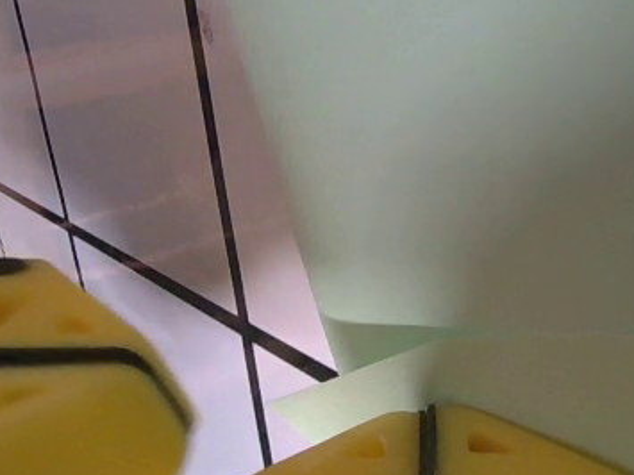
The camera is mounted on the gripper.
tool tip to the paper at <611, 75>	2.2 inches
